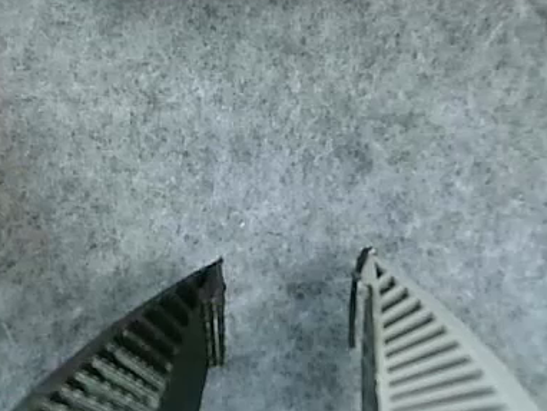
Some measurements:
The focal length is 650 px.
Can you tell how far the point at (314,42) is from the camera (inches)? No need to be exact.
6
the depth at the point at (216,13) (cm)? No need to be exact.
16
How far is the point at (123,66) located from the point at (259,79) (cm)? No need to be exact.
4
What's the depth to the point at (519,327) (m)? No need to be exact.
0.15
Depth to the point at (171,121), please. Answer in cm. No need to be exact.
16
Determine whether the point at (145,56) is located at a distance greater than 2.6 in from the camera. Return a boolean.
true
